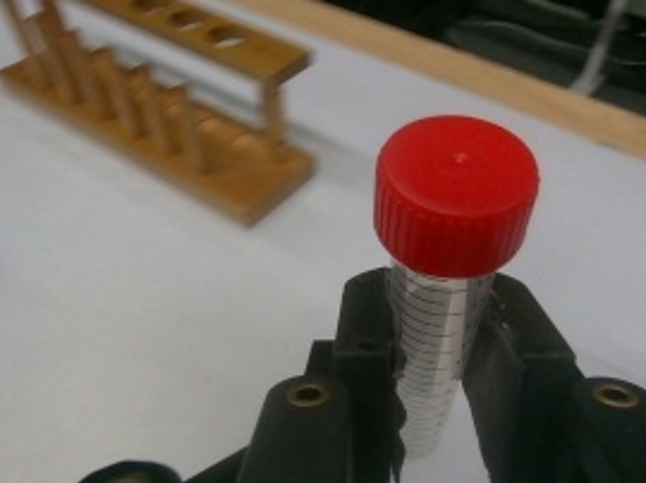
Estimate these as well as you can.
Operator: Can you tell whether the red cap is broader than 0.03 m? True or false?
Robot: false
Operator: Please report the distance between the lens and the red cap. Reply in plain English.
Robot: Along the camera's viewing axis, the red cap is 0.054 m out.
